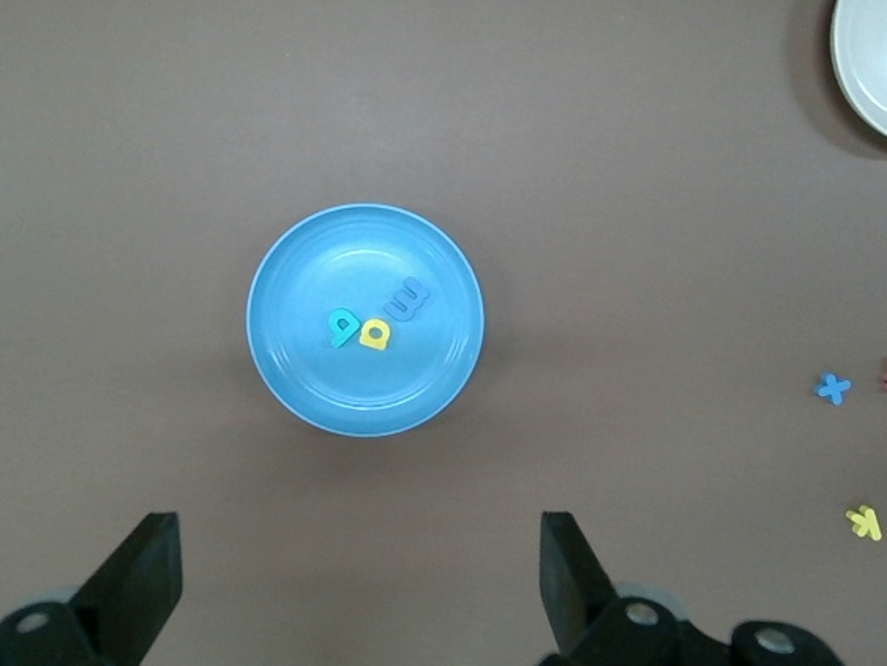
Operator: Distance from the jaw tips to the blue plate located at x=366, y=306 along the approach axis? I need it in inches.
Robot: 14.3 inches
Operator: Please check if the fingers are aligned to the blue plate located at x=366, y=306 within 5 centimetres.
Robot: yes
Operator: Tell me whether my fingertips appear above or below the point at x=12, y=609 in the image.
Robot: above
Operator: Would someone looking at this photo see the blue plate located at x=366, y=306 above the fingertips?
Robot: yes
